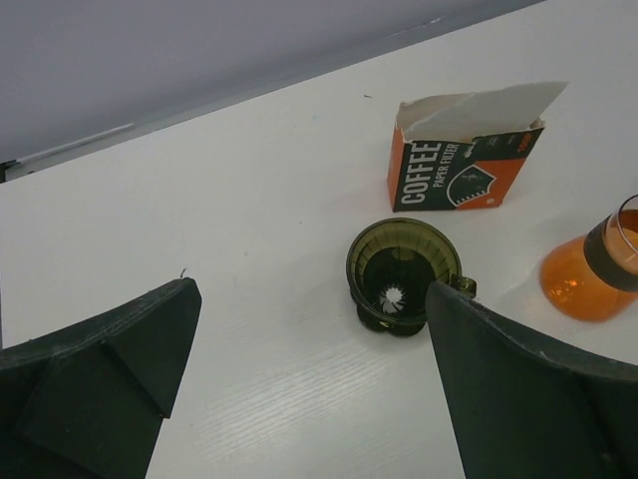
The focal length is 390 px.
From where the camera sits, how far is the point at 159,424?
11.7 cm

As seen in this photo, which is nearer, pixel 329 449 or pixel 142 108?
pixel 329 449

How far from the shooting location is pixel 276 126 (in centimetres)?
55.3

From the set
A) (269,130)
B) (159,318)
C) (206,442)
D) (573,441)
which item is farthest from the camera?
(269,130)

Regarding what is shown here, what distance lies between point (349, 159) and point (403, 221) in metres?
0.170

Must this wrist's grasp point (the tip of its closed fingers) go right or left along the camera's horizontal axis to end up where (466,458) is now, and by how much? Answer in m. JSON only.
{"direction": "right", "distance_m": 0.044}

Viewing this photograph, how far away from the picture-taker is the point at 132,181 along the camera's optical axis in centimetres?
52.5

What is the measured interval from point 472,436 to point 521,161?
1.204ft

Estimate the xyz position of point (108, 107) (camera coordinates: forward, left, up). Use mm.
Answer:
(542, 302, 191)

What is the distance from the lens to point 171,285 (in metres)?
0.131

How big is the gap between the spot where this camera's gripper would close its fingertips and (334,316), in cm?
28.6

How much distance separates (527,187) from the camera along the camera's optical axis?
488mm

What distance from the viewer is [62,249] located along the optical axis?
484 millimetres

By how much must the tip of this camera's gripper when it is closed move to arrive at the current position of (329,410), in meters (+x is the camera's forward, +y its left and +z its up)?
(0.236, -0.011, -0.150)

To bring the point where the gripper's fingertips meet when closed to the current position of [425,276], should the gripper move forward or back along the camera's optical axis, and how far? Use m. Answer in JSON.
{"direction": "forward", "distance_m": 0.253}

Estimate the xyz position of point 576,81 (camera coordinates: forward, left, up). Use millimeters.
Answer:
(559, -368, 235)

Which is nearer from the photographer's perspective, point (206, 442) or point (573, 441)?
point (573, 441)

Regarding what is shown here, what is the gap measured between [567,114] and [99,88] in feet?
2.092

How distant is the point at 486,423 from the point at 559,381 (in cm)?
3.5

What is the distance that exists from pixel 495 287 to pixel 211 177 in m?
0.378

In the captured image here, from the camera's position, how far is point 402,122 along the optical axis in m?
0.379

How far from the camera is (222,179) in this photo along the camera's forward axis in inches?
20.36

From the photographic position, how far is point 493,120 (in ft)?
1.137

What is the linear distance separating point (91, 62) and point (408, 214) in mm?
438

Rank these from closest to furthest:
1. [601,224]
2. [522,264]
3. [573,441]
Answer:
1. [573,441]
2. [601,224]
3. [522,264]

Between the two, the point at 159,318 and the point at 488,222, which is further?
the point at 488,222

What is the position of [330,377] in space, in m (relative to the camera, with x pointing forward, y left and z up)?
(0.399, -0.007, -0.138)
